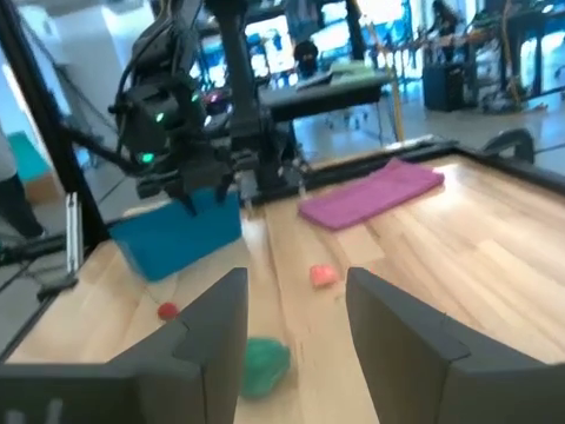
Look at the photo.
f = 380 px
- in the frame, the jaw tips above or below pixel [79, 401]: above
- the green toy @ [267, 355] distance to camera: 30.6 cm
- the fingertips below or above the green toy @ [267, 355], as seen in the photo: above
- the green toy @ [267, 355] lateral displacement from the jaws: left 1.0 cm
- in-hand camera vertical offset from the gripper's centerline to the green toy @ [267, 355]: down 15.8 cm
